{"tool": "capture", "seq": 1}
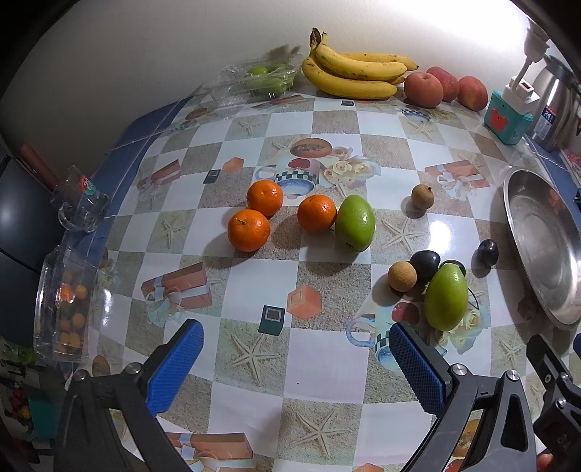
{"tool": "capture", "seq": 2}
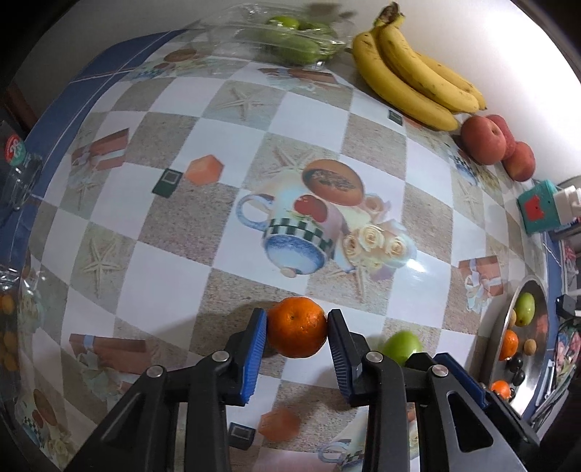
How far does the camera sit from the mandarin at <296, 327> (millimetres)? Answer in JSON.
{"estimate_mm": 115}
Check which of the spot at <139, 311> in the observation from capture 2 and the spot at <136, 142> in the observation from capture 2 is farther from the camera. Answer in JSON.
{"estimate": "spot at <136, 142> in the observation from capture 2"}
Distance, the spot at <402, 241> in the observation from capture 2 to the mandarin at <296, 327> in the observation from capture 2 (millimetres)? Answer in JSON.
{"estimate_mm": 115}
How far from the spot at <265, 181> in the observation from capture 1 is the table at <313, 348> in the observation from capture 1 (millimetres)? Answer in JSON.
{"estimate_mm": 160}
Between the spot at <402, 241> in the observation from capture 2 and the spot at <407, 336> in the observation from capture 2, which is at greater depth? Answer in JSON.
{"estimate": "spot at <402, 241> in the observation from capture 2"}
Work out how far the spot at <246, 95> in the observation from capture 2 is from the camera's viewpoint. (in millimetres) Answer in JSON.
{"estimate_mm": 174}
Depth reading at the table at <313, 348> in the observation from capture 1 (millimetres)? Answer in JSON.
{"estimate_mm": 170}
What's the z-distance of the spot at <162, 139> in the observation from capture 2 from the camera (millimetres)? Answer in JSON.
{"estimate_mm": 154}
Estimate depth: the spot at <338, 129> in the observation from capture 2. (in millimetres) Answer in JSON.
{"estimate_mm": 180}
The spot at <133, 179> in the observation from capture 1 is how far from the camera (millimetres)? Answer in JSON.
{"estimate_mm": 313}
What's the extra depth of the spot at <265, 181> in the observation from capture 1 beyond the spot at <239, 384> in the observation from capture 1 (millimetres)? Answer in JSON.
{"estimate_mm": 44}
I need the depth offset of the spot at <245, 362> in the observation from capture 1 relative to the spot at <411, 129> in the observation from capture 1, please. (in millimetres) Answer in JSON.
{"estimate_mm": -78}
